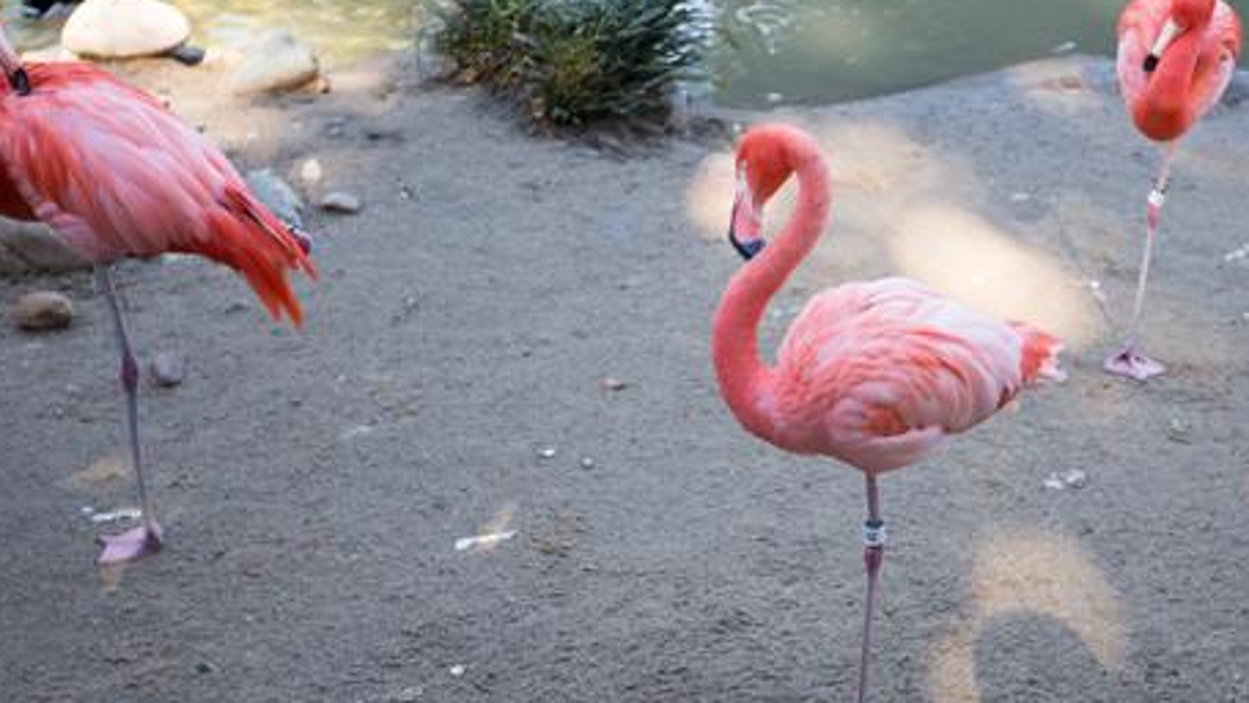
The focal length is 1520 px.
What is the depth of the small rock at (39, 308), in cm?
477.0
